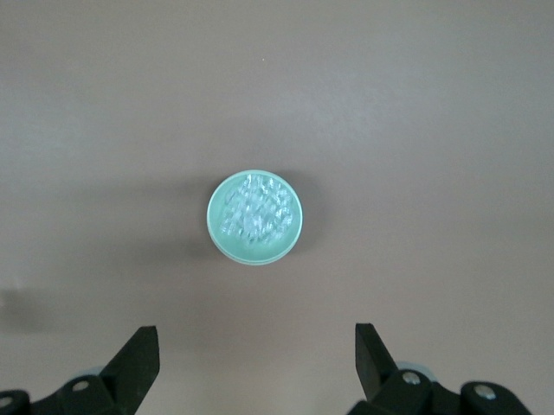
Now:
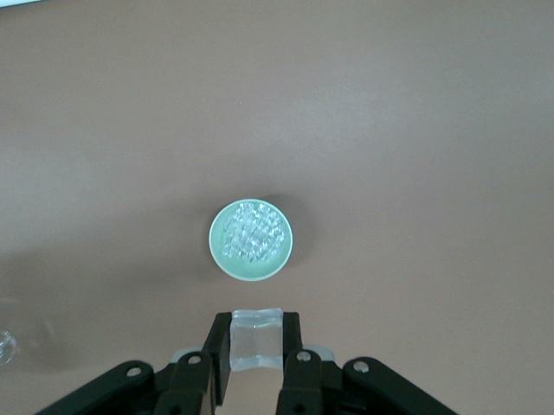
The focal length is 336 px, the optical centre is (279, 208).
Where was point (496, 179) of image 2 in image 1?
[538, 186]
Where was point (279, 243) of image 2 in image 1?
[285, 225]
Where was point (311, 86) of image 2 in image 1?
[346, 51]
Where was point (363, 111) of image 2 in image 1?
[402, 88]
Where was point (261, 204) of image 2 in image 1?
[272, 179]
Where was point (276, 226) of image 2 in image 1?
[285, 205]
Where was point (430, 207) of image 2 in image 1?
[459, 207]
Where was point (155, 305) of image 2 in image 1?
[139, 277]
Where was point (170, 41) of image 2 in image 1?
out of view
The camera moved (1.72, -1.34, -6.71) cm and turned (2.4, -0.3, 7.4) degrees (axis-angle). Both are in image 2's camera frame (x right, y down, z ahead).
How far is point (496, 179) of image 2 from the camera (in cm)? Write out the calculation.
Match in image 1: (538, 186)
Lens distortion: small
Without the rotation = (538, 186) rotated by (-2.4, 0.3, -7.4) degrees = (536, 167)
Shift in x = 536 - 496 = 40 px
Pixels from centre = 536 - 279 = 257 px
Depth = (focal length · move right - pixels from centre · move ahead) / shift = (336 · 1.72 - 257 · (-6.71)) / 40 = (577.92 - (-1724.47)) / 40 = 2302.39 / 40 = 57.6 cm
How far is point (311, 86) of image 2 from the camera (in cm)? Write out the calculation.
Match in image 1: (346, 51)
Lens distortion: small
Without the rotation = (346, 51) rotated by (-2.4, 0.3, -7.4) degrees = (327, 60)
Shift in y = 60 - 86 = -26 px
Pixels from centre = 60 - 208 = -148 px
Depth = (focal length · move down - pixels from centre · move ahead) / shift = (336 · (-1.34) - (-148) · (-6.71)) / (-26) = (-450.24 - 993.08) / (-26) = -1443.32 / (-26) = 55.5 cm
